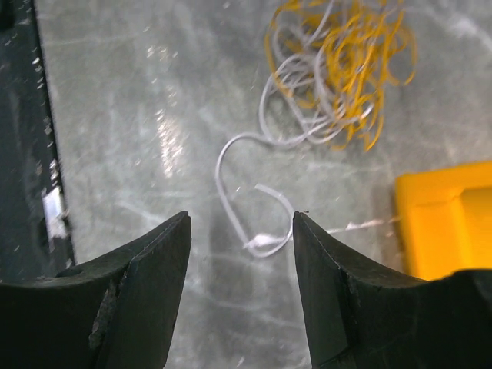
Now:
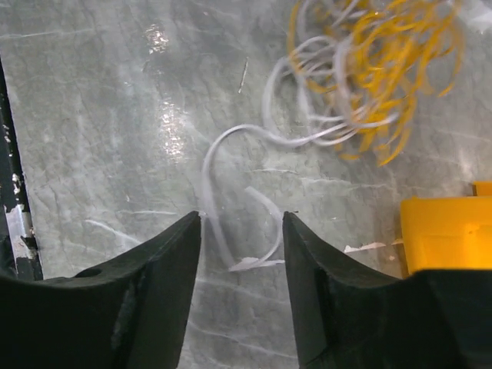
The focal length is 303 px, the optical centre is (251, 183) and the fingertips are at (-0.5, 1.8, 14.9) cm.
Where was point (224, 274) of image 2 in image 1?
[238, 250]
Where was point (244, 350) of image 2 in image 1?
[258, 320]
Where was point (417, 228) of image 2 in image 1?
[410, 199]
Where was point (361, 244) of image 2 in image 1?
[362, 222]
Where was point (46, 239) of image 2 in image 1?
[79, 219]
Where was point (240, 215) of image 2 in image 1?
[253, 196]
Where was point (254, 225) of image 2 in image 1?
[265, 206]
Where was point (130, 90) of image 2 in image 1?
[156, 87]
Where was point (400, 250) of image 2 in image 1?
[396, 227]
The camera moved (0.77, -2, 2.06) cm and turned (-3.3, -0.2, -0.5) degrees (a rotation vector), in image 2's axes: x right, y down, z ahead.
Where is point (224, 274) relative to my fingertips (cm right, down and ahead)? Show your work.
Match in image 1: (238, 250)
Lens distortion: small
Corrected for the turn = (238, 250) rotated by (3.3, 0.2, 0.5) degrees = (239, 232)
Shift in y = 232 − 274 = -42 px
Pixels from centre = 232 − 183 = 49 px
Depth = (focal length × move down − pixels from centre × move ahead) ÷ shift = (303 × (-2) − 49 × 2.06) ÷ (-42) = (-606 − 100.94) ÷ (-42) = -706.94 ÷ (-42) = 16.8 cm
Right of the camera = (x − centre x) × depth ÷ focal length = (224 − 251) × 16.8 ÷ 303 = -1.5 cm
Down from the camera = (y − centre y) × depth ÷ focal length = (274 − 183) × 16.8 ÷ 303 = 5.0 cm
Offset = (right, down, depth) − fingertips = (-1.5, 5.0, 16.8) − (-0.5, 1.8, 14.9) = (-1.0, 3.2, 1.9) cm
Would the fingertips close on that exact spot? no
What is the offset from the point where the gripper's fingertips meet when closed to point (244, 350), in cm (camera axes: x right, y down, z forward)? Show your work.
Match in image 1: (258, 320)
Lens distortion: small
Corrected for the turn = (258, 320) rotated by (3.3, 0.2, 0.5) degrees = (258, 300)
Shift in y = 300 − 350 = -50 px
Pixels from centre = 300 − 183 = 117 px
Depth = (focal length × move down − pixels from centre × move ahead) ÷ shift = (303 × (-2) − 117 × 2.06) ÷ (-50) = (-606 − 241.02) ÷ (-50) = -847.02 ÷ (-50) = 16.9 cm
Right of the camera = (x − centre x) × depth ÷ focal length = (244 − 251) × 16.9 ÷ 303 = -0.4 cm
Down from the camera = (y − centre y) × depth ÷ focal length = (350 − 183) × 16.9 ÷ 303 = 9.3 cm
Offset = (right, down, depth) − fingertips = (-0.4, 9.3, 16.9) − (-0.5, 1.8, 14.9) = (0.1, 7.5, 2.0) cm
Would the fingertips close on that exact spot? no
